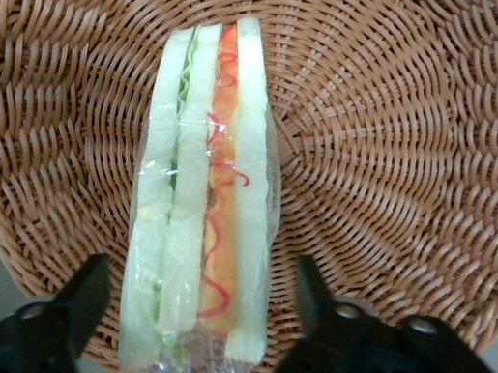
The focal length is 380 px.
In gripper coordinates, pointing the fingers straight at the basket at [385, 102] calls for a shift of 9.5 centimeters to the right and 6.8 centimeters up.
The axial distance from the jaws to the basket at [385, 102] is 5.2 centimeters.
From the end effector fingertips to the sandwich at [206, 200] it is 4.3 centimeters.
